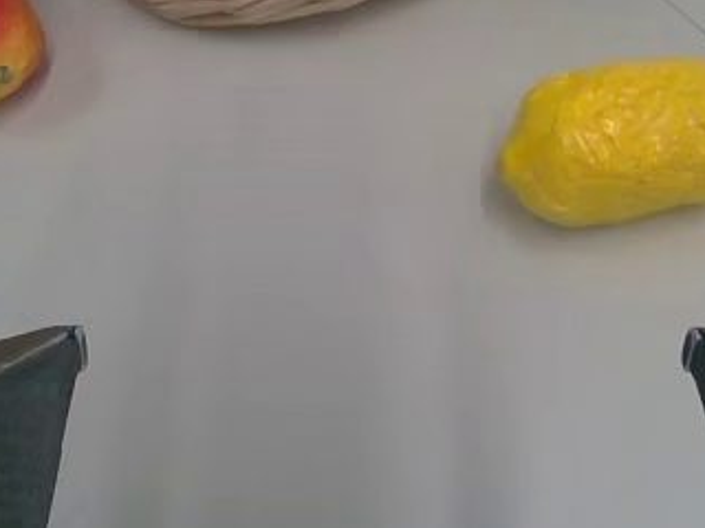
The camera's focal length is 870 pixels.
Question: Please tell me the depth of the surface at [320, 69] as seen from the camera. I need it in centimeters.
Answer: 32.3 cm

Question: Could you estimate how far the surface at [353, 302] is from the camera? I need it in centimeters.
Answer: 26.6 cm

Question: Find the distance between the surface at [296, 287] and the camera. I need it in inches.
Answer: 10.6 in

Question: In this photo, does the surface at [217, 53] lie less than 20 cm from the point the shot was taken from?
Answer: Nope

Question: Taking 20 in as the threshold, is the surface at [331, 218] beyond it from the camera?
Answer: Nope

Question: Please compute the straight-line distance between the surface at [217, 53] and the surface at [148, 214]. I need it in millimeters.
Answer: 77 mm

